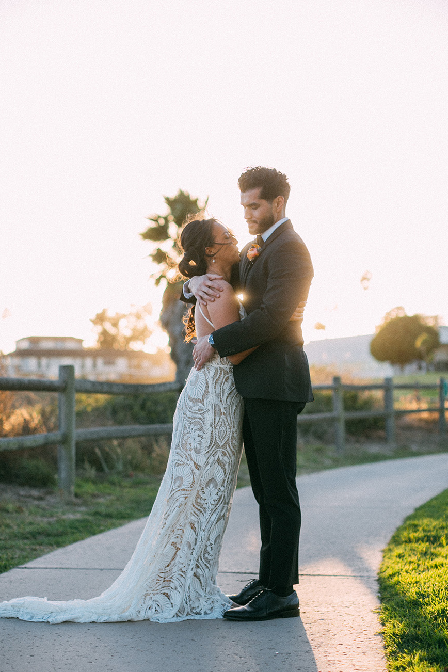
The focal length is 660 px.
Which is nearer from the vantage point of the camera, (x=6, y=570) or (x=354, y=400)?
(x=6, y=570)

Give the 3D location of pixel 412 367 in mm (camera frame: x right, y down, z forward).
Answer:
(19141, 3171, 67636)

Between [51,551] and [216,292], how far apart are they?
7.45ft

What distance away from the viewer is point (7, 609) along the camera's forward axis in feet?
9.43

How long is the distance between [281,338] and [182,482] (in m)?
0.79

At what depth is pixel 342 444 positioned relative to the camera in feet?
35.4

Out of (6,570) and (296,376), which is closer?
(296,376)

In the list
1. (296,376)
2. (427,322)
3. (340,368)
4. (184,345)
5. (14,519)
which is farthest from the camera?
(427,322)

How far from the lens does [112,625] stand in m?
2.78

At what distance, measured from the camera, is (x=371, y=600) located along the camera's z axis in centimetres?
312

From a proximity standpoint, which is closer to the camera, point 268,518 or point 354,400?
point 268,518

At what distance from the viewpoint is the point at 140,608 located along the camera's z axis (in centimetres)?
286

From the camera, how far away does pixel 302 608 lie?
305 centimetres

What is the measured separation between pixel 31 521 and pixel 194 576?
2.66 metres

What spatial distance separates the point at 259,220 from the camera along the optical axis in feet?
9.95

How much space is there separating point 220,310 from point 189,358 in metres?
8.46

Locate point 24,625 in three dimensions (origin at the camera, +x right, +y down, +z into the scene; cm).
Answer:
(-84, 122, 276)

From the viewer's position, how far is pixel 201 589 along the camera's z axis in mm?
2936

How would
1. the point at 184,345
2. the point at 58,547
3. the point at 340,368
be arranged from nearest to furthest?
the point at 58,547 < the point at 184,345 < the point at 340,368

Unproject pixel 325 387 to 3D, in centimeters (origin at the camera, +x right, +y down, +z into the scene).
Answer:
(160, 81, 1049)

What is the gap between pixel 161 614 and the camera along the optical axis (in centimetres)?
284

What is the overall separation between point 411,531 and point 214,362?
237cm

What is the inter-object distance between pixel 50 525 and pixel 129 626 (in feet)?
8.07
